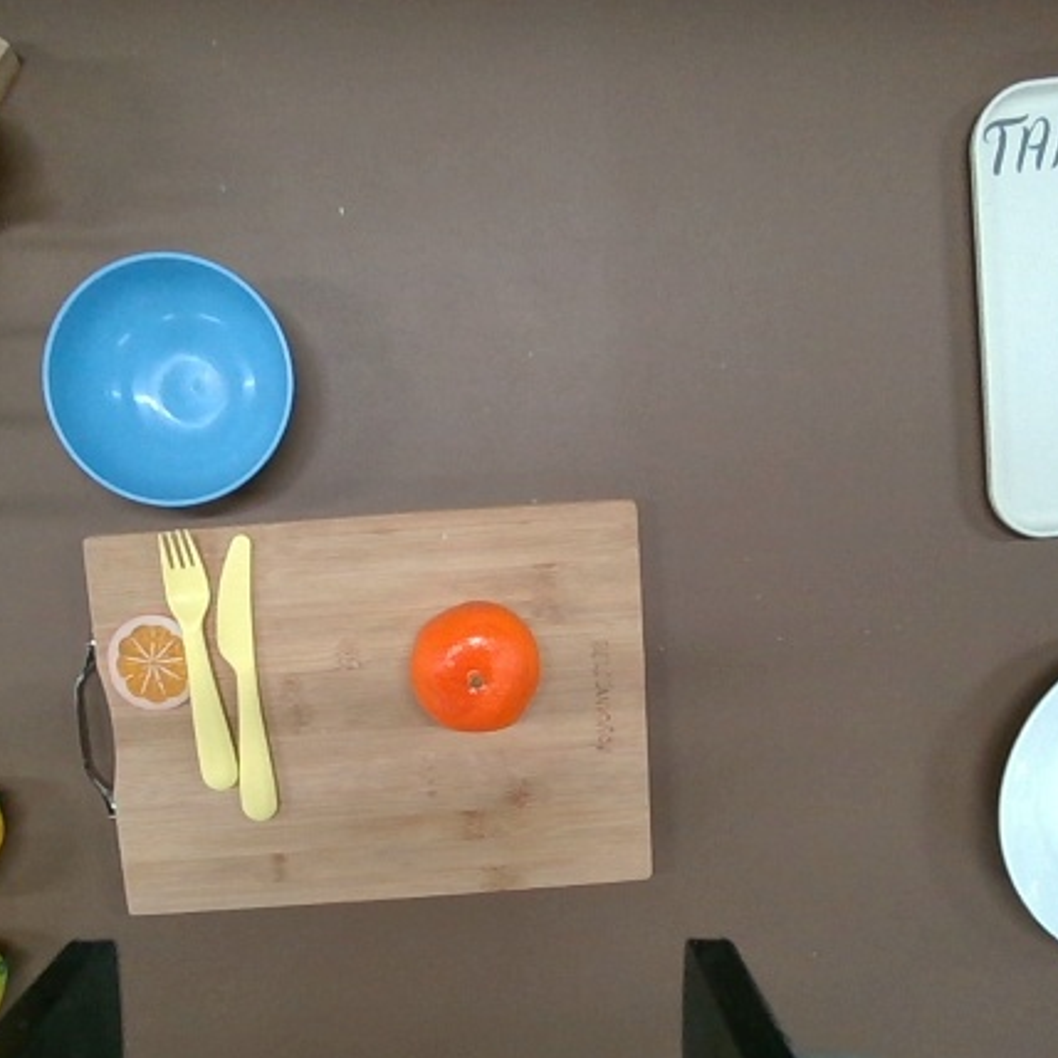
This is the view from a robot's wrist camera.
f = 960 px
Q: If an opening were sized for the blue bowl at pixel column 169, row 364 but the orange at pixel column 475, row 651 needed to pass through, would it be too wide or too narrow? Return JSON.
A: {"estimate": "too wide"}
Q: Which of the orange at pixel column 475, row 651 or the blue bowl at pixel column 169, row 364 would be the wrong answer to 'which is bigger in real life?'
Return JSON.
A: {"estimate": "the orange"}
